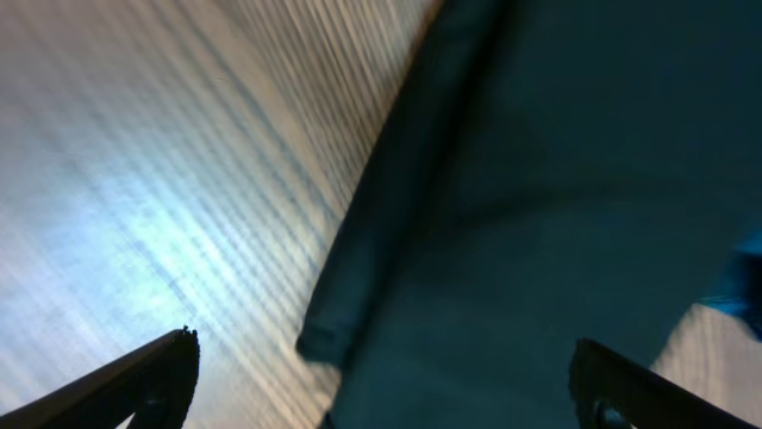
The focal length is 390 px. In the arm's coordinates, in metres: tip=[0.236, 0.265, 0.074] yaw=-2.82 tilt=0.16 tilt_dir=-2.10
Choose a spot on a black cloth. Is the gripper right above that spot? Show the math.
Black cloth: at (554, 213)
Spot straight below the gripper: (361, 248)
Gap right in the picture ≈ 0.063 m
Gap up in the picture ≈ 0.021 m
Picture right, in the arm's axes = (cos(yaw), sin(yaw)) = (cos(-2.82), sin(-2.82)) = (-0.949, -0.316)
Picture up, in the arm's axes = (-sin(yaw), cos(yaw)) = (0.316, -0.949)
Move = gap right * picture right + gap up * picture up = 0.063 * (-0.949, -0.316) + 0.021 * (0.316, -0.949) = (-0.053, -0.040) m
New position = tip + move = (0.236, 0.265) + (-0.053, -0.040) = (0.183, 0.225) m
Distance to move = sqrt((-0.053)^2 + (-0.040)^2) = 0.066 m
Lined up (within 0.02 m)? 0.066 >= 0.02, so no
